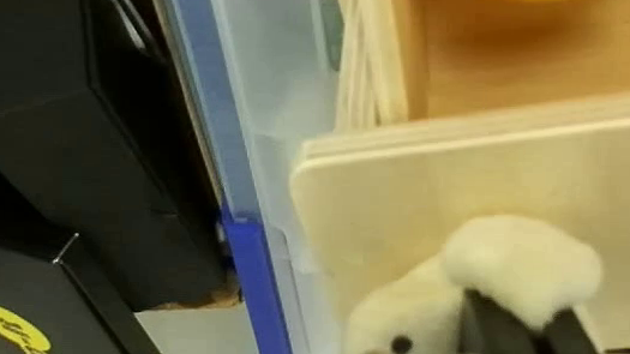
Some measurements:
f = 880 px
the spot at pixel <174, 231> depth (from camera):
471 mm.
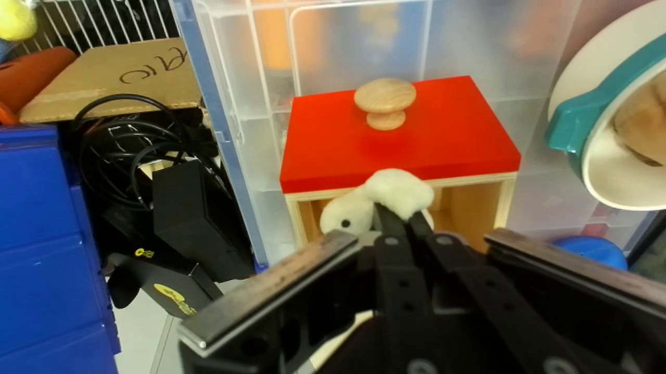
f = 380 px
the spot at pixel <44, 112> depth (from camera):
444 mm.
